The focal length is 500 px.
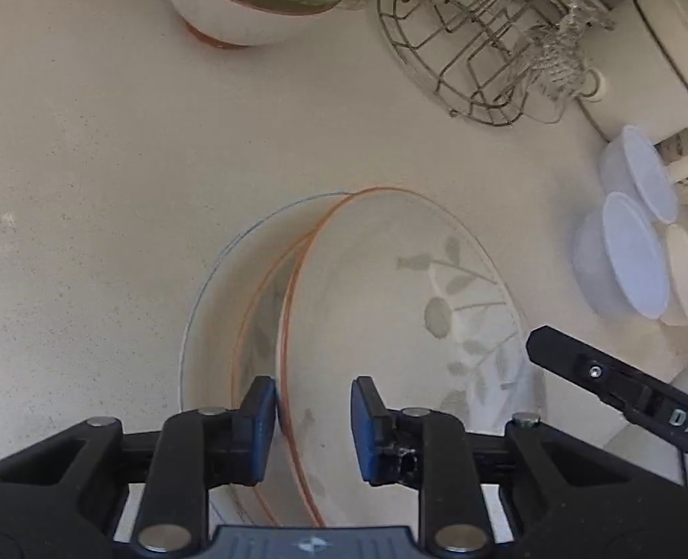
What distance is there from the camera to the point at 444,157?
360 mm

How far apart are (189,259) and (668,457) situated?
47.3 centimetres

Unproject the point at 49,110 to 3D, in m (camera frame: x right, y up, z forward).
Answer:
(-0.154, 0.089, 0.221)

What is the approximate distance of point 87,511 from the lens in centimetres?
6.6

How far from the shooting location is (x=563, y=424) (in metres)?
0.341

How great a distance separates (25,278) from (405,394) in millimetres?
184

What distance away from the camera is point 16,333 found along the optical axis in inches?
7.32

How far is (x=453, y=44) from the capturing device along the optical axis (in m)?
0.419

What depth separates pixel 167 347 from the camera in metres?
0.221

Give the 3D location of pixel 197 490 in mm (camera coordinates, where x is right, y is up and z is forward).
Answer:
(-22, -33, 71)

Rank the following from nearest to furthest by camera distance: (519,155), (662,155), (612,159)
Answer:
(519,155) → (612,159) → (662,155)

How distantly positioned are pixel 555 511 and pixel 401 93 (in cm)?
34.4

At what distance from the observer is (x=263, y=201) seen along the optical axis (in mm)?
271

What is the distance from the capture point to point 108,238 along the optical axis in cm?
22.1

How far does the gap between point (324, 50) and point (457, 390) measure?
248 millimetres

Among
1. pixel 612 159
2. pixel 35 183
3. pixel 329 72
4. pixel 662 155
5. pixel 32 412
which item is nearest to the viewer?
pixel 32 412

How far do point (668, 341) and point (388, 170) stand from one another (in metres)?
0.396

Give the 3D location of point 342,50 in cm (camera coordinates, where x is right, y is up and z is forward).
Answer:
(0.0, 16.9, 34.4)

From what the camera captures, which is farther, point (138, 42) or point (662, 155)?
point (662, 155)

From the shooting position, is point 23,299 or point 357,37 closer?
point 23,299

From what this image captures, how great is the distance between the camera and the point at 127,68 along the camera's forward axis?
252mm

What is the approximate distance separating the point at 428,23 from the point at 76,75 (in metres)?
0.309

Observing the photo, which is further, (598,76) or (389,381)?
(598,76)
